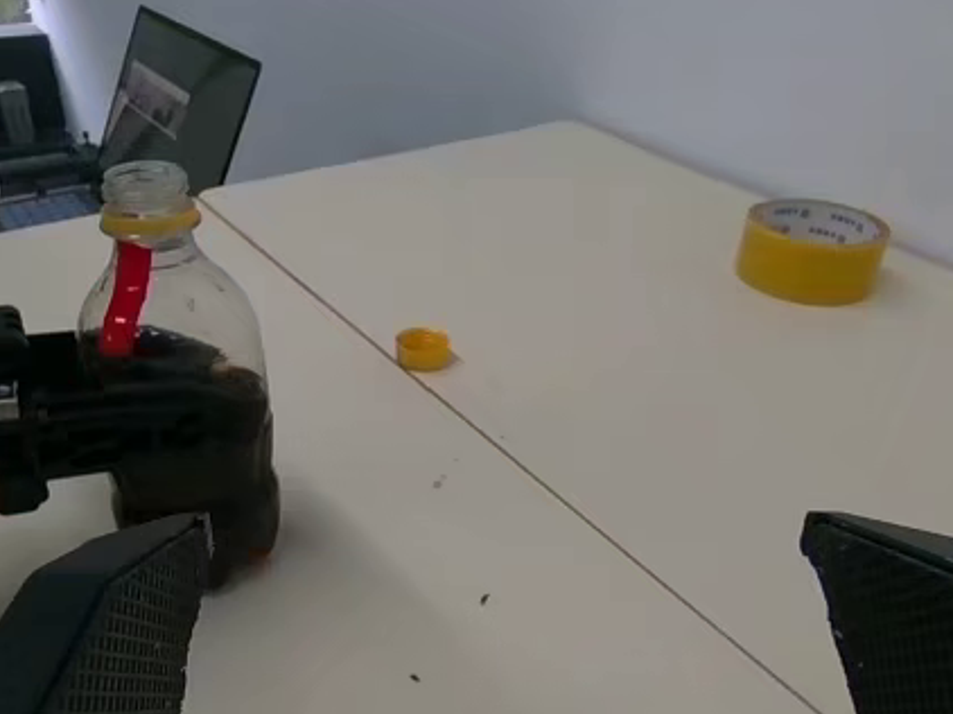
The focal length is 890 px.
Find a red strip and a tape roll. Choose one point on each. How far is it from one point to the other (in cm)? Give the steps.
Red strip: pixel (136, 263), depth ≈ 29.5 cm
Tape roll: pixel (807, 251), depth ≈ 54.5 cm
Difference in the image plane ≈ 33.8 cm
Depth difference = 54.5 - 29.5 = 25.0 cm
Distance = sqrt(difference in the image plane^2 + depth difference^2) = sqrt(33.8^2 + 25.0^2) = 42.0 cm
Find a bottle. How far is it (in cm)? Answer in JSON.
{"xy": [165, 319], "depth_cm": 29.9}
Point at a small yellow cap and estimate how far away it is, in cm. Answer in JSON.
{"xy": [421, 349], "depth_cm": 50.0}
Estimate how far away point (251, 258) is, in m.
0.615
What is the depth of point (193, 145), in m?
0.933
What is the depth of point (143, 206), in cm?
29.3
